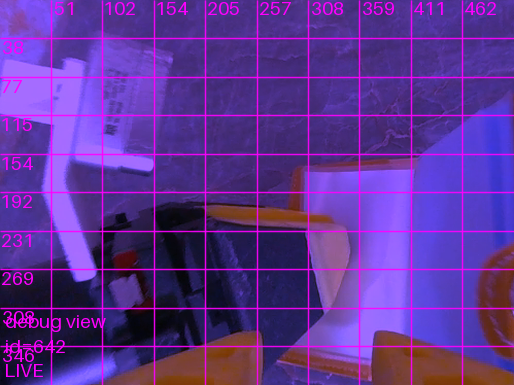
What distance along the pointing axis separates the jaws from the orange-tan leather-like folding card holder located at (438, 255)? ~6.1 cm
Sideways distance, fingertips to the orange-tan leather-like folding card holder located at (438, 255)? right by 4.6 cm
